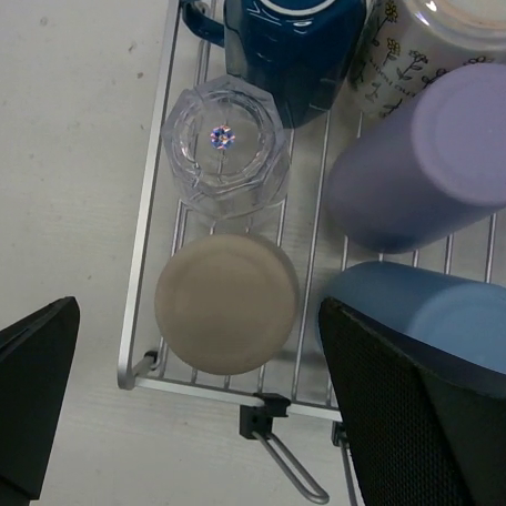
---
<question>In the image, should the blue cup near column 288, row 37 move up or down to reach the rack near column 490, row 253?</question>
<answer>Down</answer>
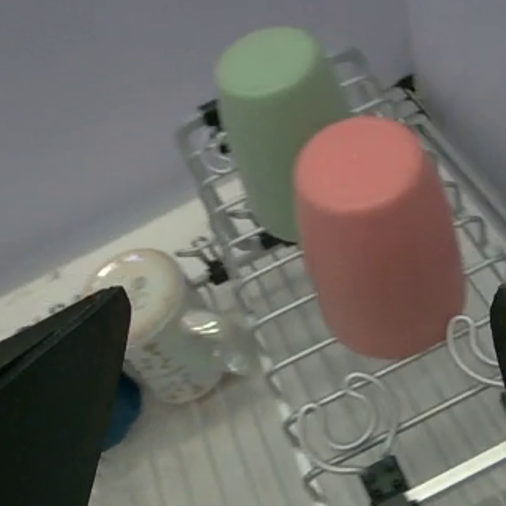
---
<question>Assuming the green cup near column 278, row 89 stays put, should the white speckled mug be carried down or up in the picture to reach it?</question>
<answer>Up</answer>
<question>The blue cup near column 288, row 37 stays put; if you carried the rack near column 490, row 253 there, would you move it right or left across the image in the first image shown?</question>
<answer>Left</answer>
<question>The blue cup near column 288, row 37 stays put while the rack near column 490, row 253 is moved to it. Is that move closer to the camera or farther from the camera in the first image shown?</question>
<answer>Closer</answer>
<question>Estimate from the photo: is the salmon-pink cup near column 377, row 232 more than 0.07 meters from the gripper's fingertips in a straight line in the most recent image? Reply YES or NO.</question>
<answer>YES</answer>
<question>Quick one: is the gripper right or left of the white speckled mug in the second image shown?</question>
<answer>Right</answer>
